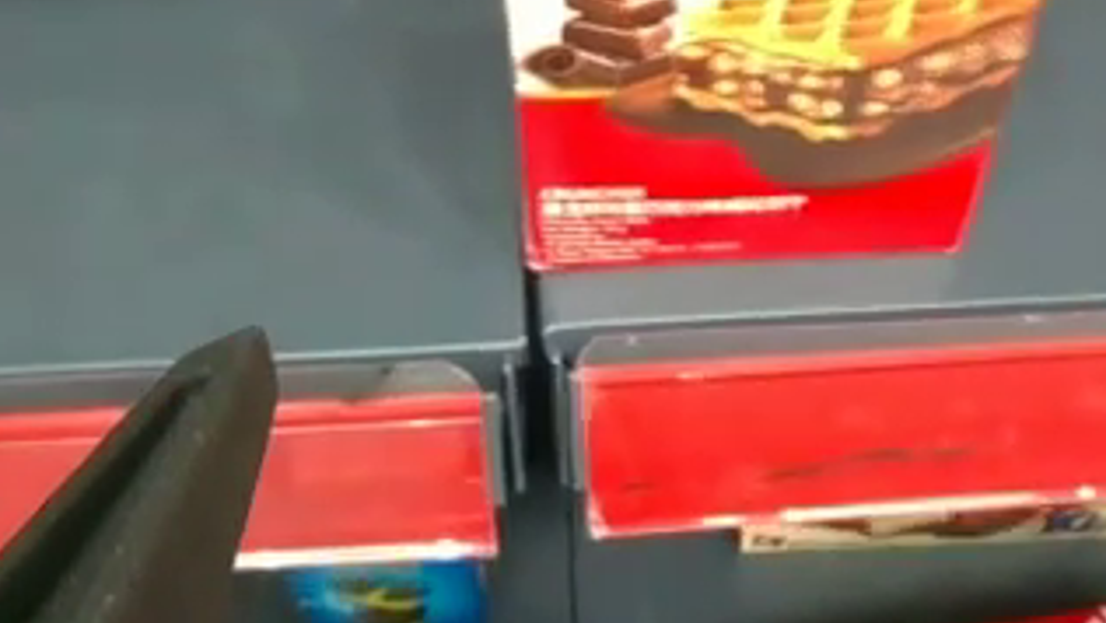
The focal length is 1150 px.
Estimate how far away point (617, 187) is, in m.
0.229
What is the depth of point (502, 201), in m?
0.266
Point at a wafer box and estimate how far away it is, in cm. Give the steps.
Location: (771, 5)
Edges: (509, 22), (1037, 22)
Size in the image = 1037 - 509 = 528 px
Real size ~ 9.5 cm
Distance from the camera = focal length * real size / size in the image = 1150 * 9.5 / 528 = 20.7 cm
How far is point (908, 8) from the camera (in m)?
0.202
